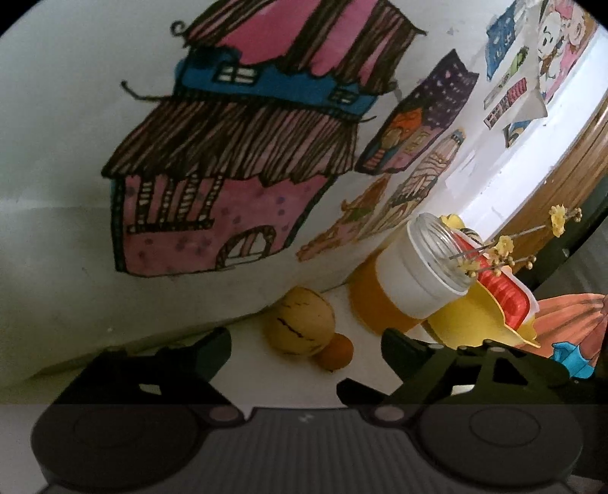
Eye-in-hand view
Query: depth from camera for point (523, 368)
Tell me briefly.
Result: The estimated depth of point (523, 368) from the camera is 7.1 cm.
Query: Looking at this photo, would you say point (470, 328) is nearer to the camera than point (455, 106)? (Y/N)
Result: N
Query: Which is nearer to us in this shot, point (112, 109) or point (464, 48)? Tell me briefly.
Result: Of point (112, 109) and point (464, 48), nearest the camera position is point (112, 109).
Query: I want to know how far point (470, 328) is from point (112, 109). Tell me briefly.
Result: The distance of point (470, 328) from point (112, 109) is about 33.7 cm.
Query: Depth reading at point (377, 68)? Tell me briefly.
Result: In this image, the depth of point (377, 68) is roughly 6.4 cm.
